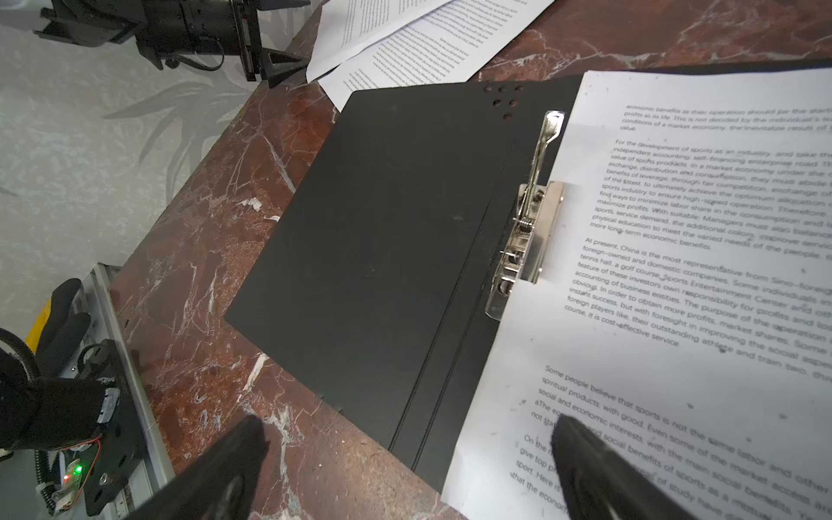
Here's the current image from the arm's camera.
1. What about the metal clip, within 400 millimeters of the jaw tips?
Yes.
2. How far up or down in the gripper frame must the TCP shift to be aligned with the folder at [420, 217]?
Up by 4 millimeters.
3. Please report the left/right offset of the folder from the gripper.
Right by 16 millimeters.
4. Would the folder remain out ahead of the end effector after it moves 300 millimeters forward?
No.
